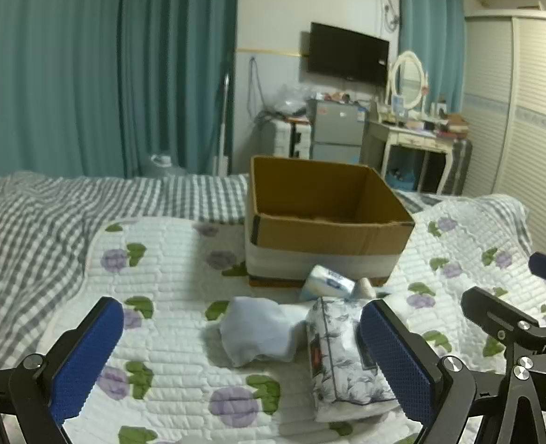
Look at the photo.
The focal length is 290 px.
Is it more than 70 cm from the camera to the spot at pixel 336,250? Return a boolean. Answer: False
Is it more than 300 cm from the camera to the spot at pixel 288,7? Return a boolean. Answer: False
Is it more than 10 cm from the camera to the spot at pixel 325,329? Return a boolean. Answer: True
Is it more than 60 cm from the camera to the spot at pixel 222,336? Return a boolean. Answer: False
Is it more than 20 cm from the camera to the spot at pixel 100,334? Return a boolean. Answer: False
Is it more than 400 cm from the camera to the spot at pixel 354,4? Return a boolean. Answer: False
